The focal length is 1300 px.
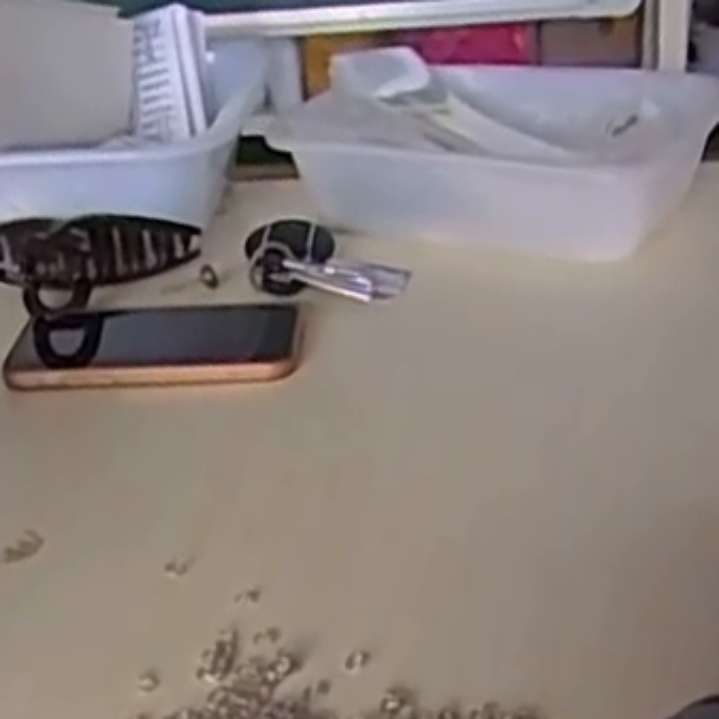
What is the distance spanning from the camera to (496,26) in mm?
1047

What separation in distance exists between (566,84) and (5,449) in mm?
444

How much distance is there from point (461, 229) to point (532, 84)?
0.493ft

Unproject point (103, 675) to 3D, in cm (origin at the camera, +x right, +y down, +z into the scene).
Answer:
(-11.3, 14.0, 56.3)

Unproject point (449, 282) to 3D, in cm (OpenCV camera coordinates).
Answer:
(5.0, -4.3, 73.5)

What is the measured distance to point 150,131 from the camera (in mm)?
907

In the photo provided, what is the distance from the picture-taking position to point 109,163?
732mm

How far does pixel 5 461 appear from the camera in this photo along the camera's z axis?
2.044ft

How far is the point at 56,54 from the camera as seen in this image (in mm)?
810

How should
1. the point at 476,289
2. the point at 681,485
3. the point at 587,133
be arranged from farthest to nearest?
the point at 587,133
the point at 476,289
the point at 681,485

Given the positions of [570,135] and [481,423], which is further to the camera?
[570,135]

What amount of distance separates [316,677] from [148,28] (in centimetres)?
59.1

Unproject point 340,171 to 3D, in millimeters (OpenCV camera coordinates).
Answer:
(-12, -110, 769)

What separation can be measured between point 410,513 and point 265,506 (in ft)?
0.209

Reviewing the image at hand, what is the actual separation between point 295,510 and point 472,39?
569 mm

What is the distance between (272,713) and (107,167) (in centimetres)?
40.7

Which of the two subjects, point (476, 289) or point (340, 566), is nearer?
point (340, 566)

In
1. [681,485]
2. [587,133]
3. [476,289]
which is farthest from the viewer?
[587,133]

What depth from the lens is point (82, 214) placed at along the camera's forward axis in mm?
766

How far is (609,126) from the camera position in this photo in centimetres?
84.1

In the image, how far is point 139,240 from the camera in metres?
0.753

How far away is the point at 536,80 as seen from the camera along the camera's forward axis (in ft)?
2.888
